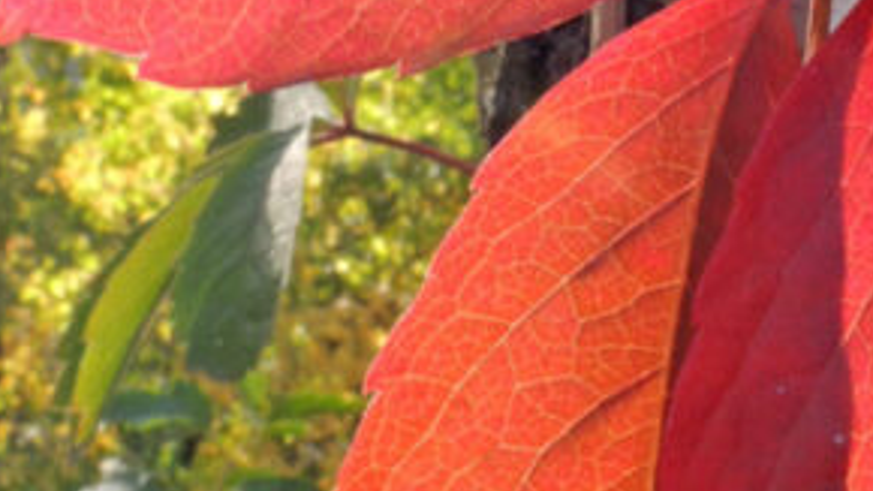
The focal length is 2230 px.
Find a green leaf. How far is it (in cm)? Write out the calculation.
Position in the image: (245, 236)
Edges: (206, 375), (293, 85)
Apparent size = sqrt((293 - 206)^2 + (375 - 85)^2) = 303 px
Actual size: about 4.0 cm
Depth = focal length * actual size / apparent size = 2230 * 4.0 / 303 = 29.4 cm
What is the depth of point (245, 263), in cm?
29.4
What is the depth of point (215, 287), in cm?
29.4
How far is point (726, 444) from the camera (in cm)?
18.3
